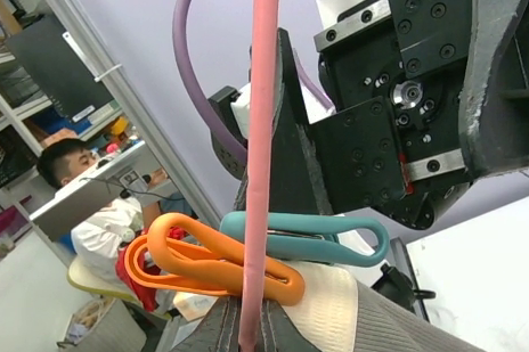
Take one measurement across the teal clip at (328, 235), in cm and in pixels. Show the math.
Physical span: about 1.7 cm
Edge pixels: (327, 262), (329, 217)
Span in pixels = sqrt((329 - 327)^2 + (262 - 217)^2) = 45 px
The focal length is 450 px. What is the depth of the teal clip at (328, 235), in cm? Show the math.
Distance = focal length * physical span / span in pixels = 450 * 1.7 / 45 = 17.0 cm
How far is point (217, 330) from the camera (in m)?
0.11
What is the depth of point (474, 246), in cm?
73.9
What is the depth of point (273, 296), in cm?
14.4
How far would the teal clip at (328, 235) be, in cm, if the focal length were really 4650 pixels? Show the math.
Distance = focal length * physical span / span in pixels = 4650 * 1.7 / 45 = 175.7 cm
